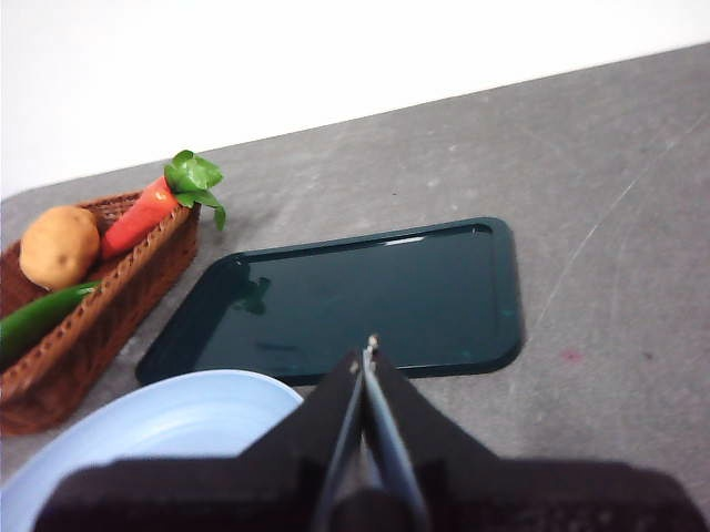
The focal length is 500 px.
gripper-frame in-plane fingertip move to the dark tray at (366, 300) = right by 0.3 centimetres, then down by 8.3 centimetres
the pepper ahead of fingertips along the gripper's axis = 26.0 centimetres
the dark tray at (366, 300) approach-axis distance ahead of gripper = 21.1 centimetres
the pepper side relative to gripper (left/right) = left
